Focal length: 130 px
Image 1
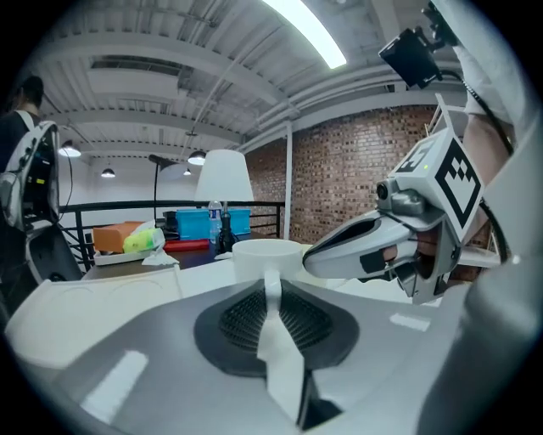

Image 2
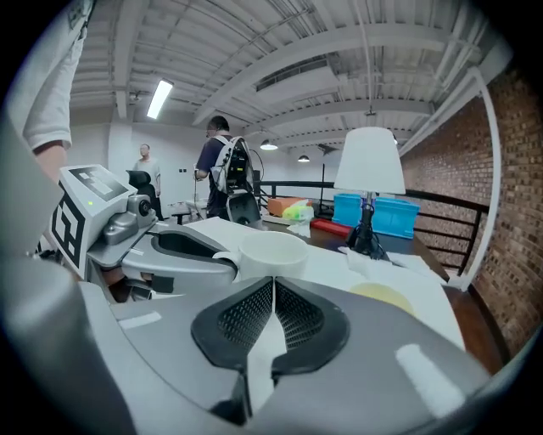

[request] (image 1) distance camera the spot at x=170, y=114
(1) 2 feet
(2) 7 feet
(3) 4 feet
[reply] (2)
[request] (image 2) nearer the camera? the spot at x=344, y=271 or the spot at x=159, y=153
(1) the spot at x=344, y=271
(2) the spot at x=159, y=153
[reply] (1)
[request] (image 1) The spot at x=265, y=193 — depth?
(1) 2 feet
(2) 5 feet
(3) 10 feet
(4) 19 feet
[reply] (3)
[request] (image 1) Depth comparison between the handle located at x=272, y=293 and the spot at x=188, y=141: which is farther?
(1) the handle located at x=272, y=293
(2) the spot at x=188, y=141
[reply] (2)
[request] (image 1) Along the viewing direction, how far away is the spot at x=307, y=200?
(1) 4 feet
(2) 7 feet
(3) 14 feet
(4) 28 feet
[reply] (2)
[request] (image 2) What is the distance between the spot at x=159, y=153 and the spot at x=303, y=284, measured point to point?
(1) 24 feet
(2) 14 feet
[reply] (2)
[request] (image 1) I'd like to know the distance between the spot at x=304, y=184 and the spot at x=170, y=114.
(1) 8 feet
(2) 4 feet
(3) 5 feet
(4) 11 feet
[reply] (4)
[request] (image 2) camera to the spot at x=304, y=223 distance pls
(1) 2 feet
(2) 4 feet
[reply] (1)
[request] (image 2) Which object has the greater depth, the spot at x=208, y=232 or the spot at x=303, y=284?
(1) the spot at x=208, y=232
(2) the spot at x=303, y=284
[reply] (1)
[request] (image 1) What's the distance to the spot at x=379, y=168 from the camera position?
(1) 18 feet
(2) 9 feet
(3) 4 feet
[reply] (3)
